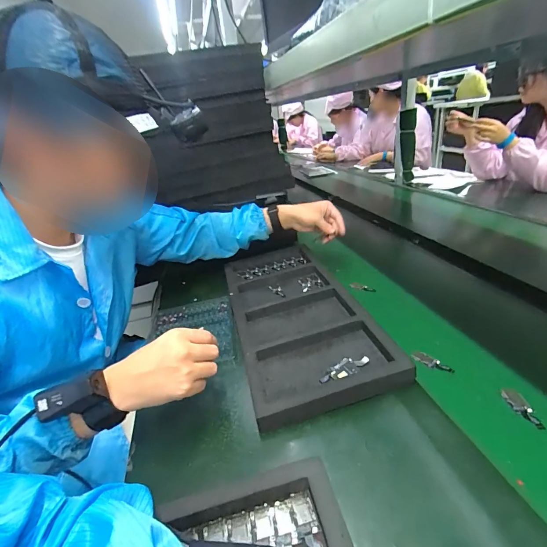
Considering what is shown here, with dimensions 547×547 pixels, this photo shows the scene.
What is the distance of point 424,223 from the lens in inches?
49.61

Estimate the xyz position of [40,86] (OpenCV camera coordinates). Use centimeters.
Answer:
(-26.0, -20.8, 35.8)

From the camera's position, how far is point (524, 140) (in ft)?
3.714

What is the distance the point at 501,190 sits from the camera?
1312 millimetres

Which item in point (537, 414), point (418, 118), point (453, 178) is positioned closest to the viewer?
point (537, 414)

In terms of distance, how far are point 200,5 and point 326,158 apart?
51.36 inches

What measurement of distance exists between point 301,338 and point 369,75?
4.465 feet

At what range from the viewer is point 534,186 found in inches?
46.42

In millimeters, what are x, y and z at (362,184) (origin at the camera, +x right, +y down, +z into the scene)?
(465, -463, 1668)

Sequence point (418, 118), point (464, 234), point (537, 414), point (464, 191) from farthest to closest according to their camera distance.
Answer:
point (418, 118) > point (464, 191) > point (464, 234) > point (537, 414)

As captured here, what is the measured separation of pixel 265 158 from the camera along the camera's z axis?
0.857 meters

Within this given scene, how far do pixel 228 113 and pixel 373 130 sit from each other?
1809mm

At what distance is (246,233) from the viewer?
73.4 cm

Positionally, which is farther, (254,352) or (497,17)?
(497,17)

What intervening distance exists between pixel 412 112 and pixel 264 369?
4.359ft

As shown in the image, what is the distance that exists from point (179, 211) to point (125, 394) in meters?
0.469

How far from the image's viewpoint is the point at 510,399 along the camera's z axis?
40.6cm

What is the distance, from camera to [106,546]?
21.3 cm

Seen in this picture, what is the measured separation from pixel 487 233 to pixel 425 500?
967mm

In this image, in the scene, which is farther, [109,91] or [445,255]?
[445,255]

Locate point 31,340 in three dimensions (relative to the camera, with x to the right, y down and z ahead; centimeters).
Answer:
(-34.3, 9.5, 45.6)

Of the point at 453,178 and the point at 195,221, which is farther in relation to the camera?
the point at 453,178

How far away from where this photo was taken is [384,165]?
2027 millimetres
